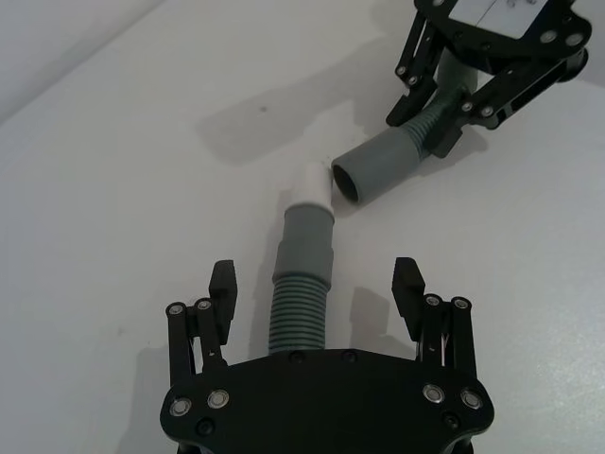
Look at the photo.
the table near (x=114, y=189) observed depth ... 25.4 cm
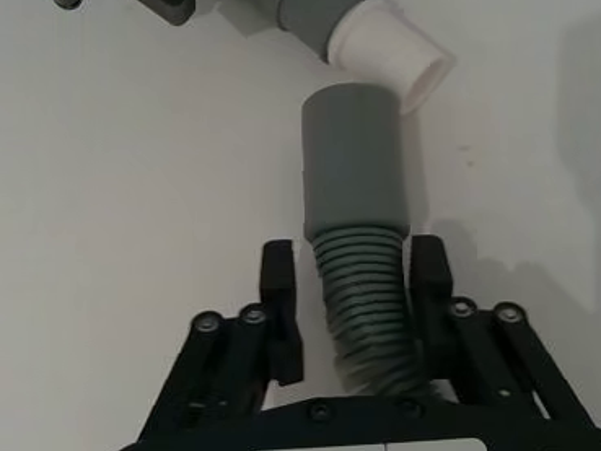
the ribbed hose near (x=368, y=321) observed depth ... 15.7 cm
